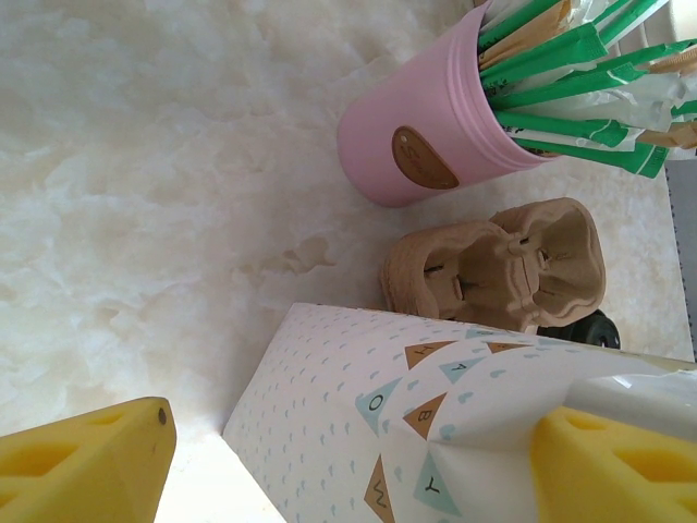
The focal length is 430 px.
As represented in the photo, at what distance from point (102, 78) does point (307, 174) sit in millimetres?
156

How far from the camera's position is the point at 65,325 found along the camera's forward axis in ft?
0.864

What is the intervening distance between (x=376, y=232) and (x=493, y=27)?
7.46 inches

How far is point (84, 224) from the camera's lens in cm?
27.2

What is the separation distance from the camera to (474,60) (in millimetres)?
226

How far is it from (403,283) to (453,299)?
7.2 centimetres

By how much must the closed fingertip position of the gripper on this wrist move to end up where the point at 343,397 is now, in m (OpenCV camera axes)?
(0.000, 0.012, 0.056)

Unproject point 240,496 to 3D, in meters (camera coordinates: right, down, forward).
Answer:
(-0.073, 0.166, 0.306)

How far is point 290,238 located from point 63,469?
0.280 meters

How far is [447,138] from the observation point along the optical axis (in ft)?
0.858

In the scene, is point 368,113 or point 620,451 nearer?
point 620,451

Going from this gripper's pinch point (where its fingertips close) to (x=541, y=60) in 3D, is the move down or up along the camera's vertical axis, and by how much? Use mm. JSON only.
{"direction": "up", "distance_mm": 123}

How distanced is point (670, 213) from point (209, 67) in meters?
0.658

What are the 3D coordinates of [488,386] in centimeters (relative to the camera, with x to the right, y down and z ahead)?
(3.3, 2.8, 9.7)

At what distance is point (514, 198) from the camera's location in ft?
1.517

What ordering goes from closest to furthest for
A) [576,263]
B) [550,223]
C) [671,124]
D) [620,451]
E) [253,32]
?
[620,451], [671,124], [253,32], [550,223], [576,263]

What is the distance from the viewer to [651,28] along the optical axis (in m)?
0.268

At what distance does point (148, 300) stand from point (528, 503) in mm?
264

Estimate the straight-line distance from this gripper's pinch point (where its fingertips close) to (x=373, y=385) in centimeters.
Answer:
4.5

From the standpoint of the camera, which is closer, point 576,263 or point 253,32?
point 253,32

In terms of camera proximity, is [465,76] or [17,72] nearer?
[465,76]

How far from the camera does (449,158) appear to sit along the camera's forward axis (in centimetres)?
27.3

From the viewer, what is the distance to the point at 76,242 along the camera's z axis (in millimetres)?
269

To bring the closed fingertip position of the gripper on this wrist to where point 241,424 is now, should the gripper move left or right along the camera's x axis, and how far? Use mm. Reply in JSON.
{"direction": "left", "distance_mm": 60}

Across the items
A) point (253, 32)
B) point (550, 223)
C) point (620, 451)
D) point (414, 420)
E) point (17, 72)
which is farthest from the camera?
point (550, 223)

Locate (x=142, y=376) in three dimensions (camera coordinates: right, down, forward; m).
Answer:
(-0.132, 0.074, 0.281)

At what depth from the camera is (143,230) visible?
288mm
